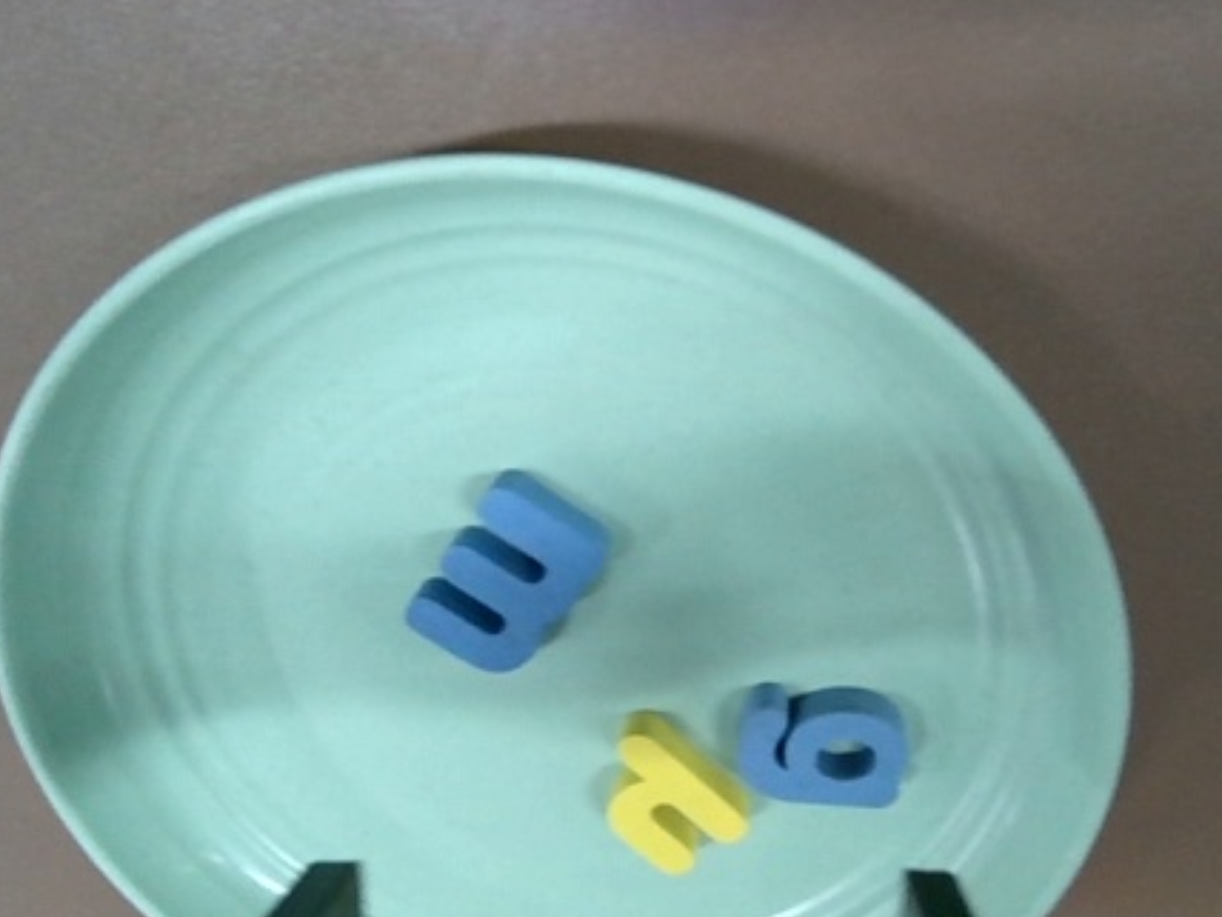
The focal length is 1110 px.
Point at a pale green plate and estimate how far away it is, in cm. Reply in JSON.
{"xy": [212, 341], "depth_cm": 17.9}
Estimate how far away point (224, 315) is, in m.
0.176
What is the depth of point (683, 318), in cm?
17.6
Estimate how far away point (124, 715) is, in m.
0.213
